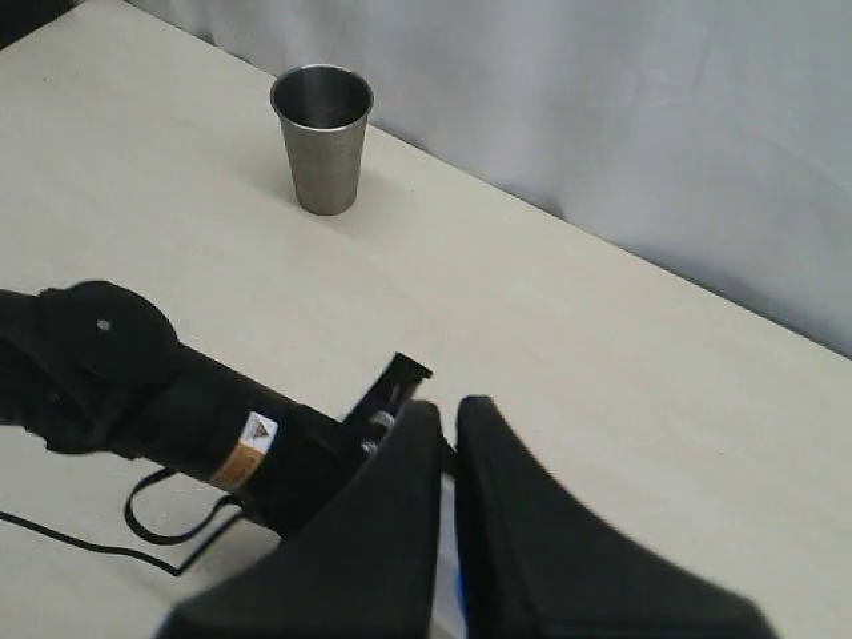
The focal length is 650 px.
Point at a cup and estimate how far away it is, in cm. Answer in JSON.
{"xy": [321, 100], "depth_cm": 64.8}
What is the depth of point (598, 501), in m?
0.54
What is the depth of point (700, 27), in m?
0.50
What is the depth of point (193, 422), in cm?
31.4
